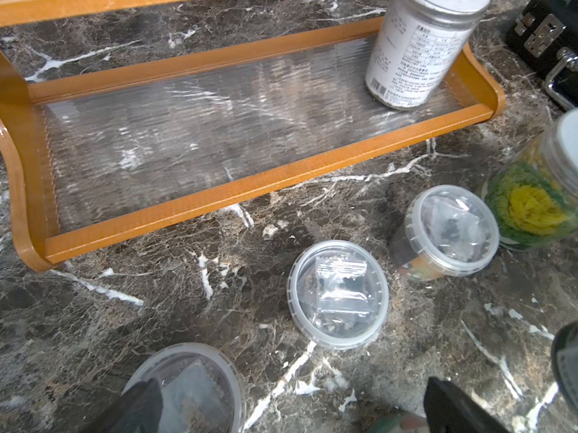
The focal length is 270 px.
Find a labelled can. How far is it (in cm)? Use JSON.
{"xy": [427, 29], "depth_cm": 23.3}
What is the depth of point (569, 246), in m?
0.29
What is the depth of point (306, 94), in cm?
33.3
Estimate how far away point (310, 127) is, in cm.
31.5
